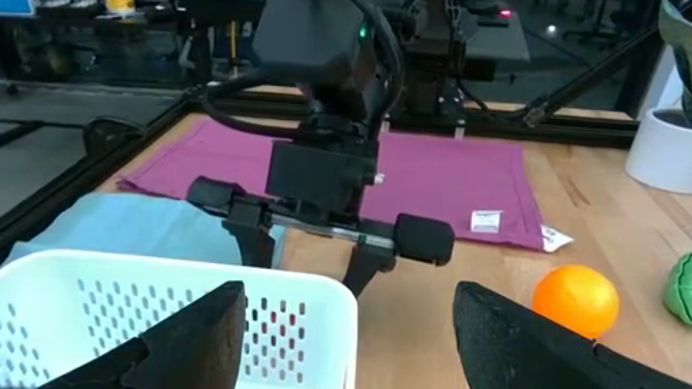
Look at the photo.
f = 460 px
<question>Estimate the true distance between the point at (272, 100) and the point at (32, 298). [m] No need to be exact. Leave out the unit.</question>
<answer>0.55</answer>
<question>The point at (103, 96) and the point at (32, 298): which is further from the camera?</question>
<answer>point at (103, 96)</answer>
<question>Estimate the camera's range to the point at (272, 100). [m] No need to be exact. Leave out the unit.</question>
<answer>0.75</answer>
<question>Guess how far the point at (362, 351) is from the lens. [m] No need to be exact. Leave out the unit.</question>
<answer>0.32</answer>
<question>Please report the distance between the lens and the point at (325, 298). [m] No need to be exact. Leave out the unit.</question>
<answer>0.25</answer>
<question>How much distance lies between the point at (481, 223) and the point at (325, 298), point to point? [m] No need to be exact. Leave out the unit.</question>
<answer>0.25</answer>
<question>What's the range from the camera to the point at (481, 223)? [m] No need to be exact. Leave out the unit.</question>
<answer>0.46</answer>
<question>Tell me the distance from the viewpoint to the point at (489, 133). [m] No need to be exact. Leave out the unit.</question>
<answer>0.69</answer>
